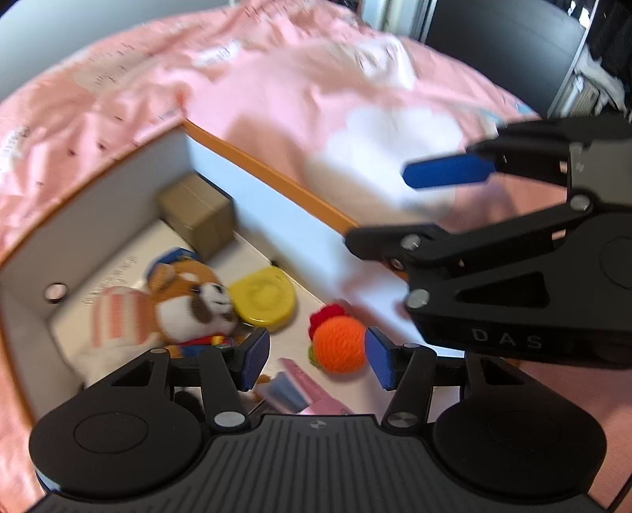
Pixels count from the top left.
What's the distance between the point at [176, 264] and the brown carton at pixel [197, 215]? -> 5.5cm
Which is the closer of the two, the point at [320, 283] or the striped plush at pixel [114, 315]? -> the striped plush at pixel [114, 315]
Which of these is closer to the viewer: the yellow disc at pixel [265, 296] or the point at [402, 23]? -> the yellow disc at pixel [265, 296]
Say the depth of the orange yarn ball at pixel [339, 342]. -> 19.3cm
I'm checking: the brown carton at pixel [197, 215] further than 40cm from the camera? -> no
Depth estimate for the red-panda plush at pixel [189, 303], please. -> 18.3cm
